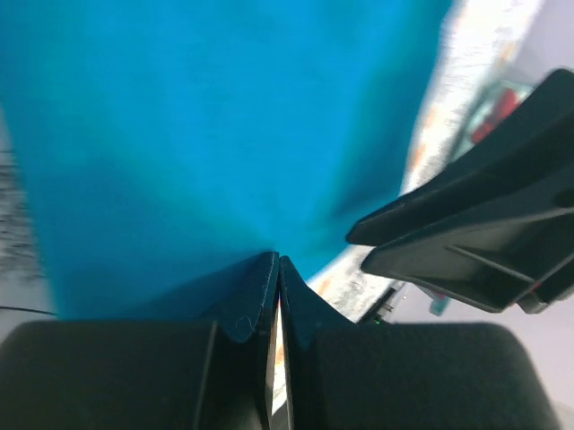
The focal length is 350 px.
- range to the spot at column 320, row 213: 17 cm
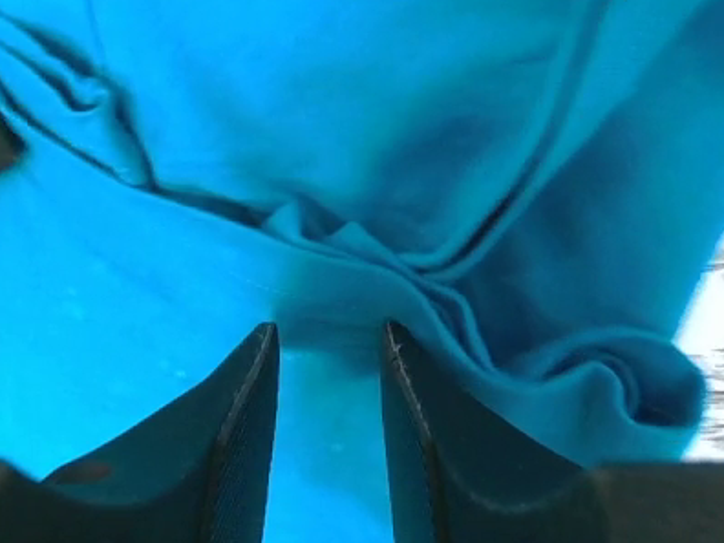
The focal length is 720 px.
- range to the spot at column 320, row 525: 18 cm
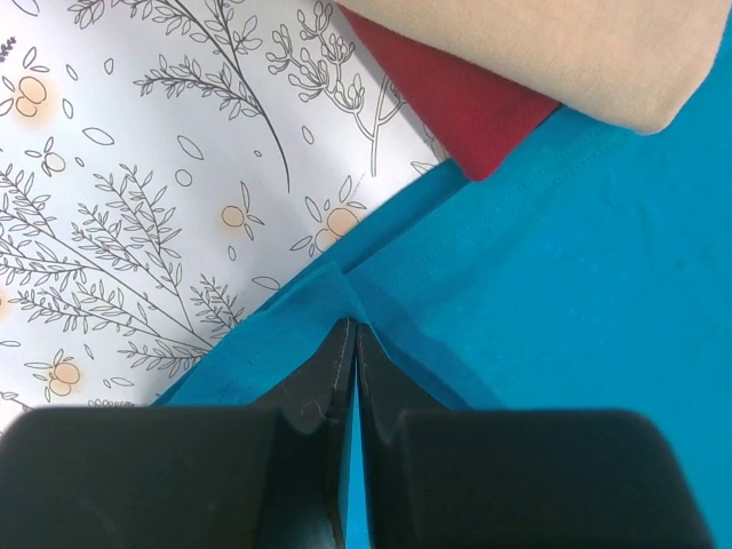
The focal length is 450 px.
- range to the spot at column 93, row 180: 16 cm
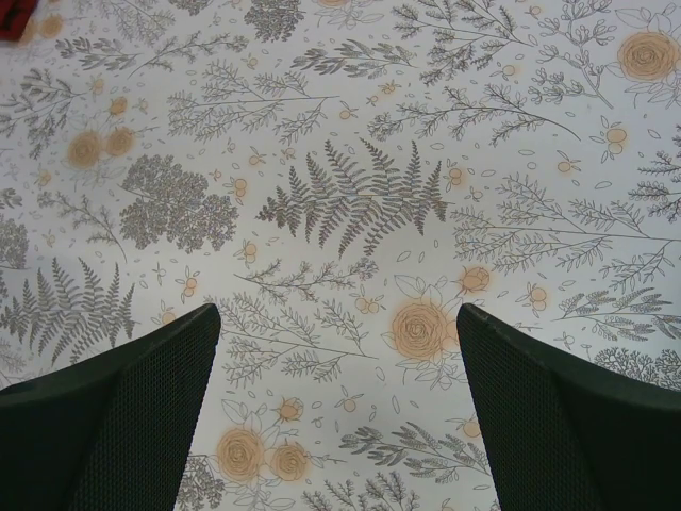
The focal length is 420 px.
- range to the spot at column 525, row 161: 31 cm
